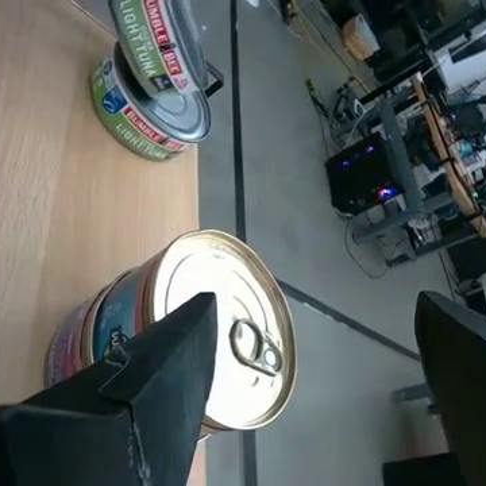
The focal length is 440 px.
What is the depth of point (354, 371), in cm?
242.8
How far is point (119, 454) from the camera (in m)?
0.05
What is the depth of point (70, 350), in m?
0.18
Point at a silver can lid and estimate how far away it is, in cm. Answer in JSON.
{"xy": [211, 263], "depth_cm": 19.3}
